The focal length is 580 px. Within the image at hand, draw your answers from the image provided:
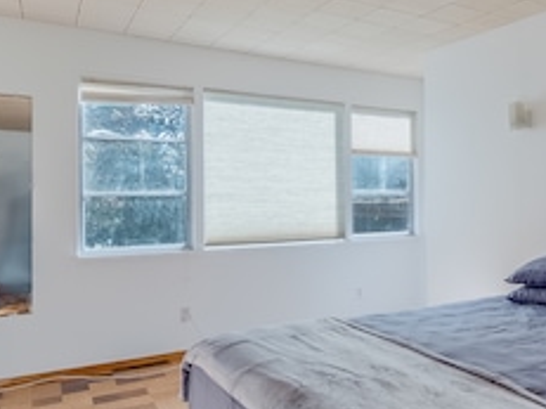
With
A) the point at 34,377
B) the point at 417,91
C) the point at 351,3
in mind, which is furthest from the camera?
the point at 417,91

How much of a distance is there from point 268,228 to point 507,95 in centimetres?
237

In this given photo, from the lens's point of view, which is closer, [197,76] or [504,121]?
[504,121]

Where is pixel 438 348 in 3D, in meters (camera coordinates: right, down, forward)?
(0.67, 0.57, 2.17)

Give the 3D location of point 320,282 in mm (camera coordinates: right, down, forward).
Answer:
(506, 744, 5407)

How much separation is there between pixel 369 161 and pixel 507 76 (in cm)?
199

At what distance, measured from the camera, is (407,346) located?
2.19 m

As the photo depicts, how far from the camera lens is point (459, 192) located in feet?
14.3

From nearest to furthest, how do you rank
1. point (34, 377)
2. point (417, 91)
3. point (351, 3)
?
1. point (351, 3)
2. point (34, 377)
3. point (417, 91)

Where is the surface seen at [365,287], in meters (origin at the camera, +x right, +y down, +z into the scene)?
(0.96, 0.83, 5.59)

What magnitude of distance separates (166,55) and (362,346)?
133 inches

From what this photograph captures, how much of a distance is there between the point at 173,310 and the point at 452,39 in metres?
3.07

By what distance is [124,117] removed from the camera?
4.86 meters

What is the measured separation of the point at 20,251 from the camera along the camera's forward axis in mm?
4836

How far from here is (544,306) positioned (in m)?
2.91

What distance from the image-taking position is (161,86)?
16.1ft

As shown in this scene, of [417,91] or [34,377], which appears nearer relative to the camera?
[34,377]

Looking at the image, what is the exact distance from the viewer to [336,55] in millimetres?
5101

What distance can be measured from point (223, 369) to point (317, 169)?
3524 millimetres

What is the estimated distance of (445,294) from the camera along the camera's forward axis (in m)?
4.52

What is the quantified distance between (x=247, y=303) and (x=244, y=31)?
2.20m

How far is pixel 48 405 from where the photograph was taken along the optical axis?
3.95 m

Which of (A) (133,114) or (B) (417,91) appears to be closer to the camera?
(A) (133,114)
